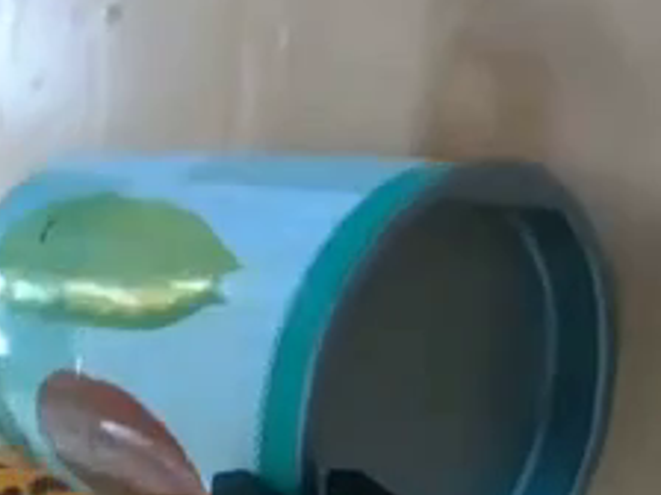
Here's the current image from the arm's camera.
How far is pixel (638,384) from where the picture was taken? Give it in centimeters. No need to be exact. 14cm
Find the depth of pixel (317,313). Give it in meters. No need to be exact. 0.11m
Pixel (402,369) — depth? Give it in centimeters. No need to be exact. 13cm
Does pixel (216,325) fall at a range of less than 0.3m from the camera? Yes
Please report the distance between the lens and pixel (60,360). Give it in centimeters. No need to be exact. 13cm
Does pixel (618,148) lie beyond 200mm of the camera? No
